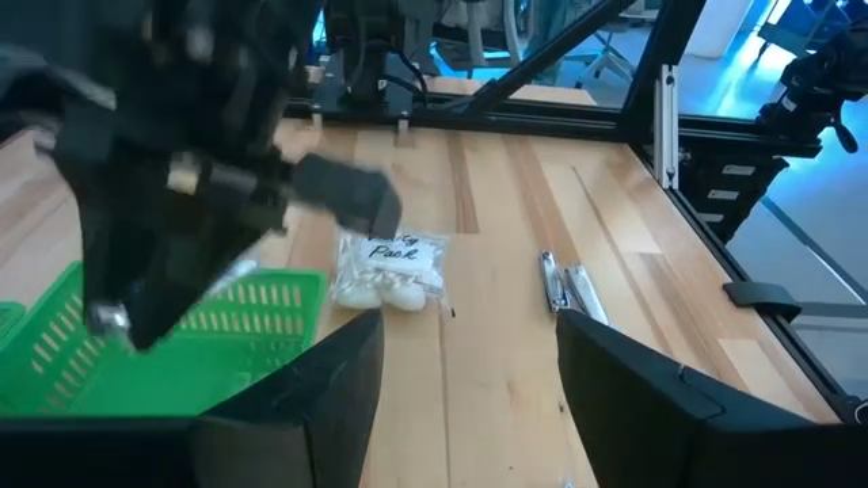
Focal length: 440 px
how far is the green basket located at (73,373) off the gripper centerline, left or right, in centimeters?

left 22.2 cm

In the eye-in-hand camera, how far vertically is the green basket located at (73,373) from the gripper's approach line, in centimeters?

down 10.0 cm

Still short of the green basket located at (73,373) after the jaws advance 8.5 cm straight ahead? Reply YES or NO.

YES

